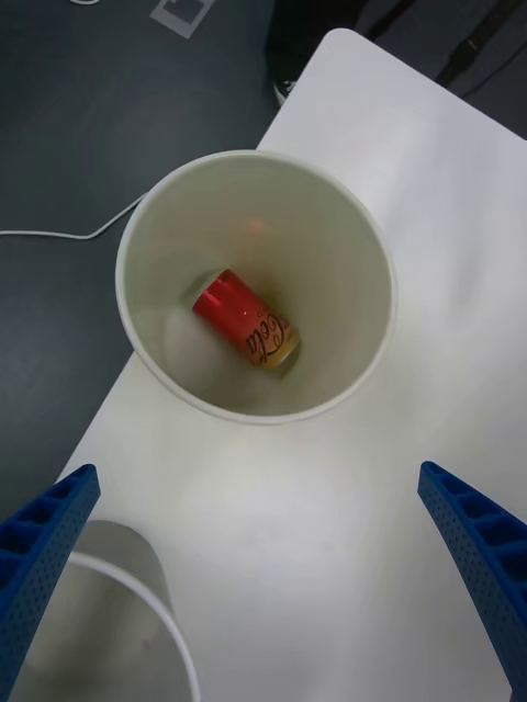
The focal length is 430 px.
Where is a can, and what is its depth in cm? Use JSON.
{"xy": [247, 323], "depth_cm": 46.8}
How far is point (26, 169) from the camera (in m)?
1.315
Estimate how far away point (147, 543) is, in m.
0.472
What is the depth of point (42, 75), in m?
1.386
